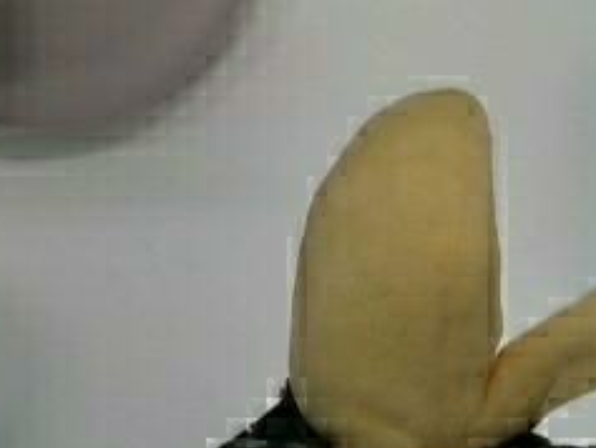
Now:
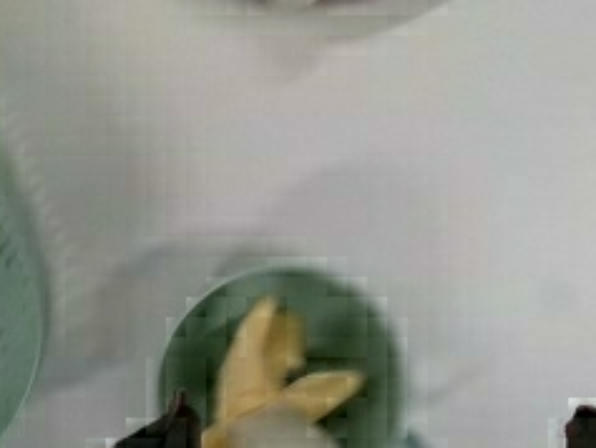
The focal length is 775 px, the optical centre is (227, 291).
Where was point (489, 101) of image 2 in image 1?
out of view
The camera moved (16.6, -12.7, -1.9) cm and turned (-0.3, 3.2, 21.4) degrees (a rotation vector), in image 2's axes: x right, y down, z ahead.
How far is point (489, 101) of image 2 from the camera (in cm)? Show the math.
Match in image 1: out of view, so can't triangulate
Estimated depth ≈ 45.2 cm
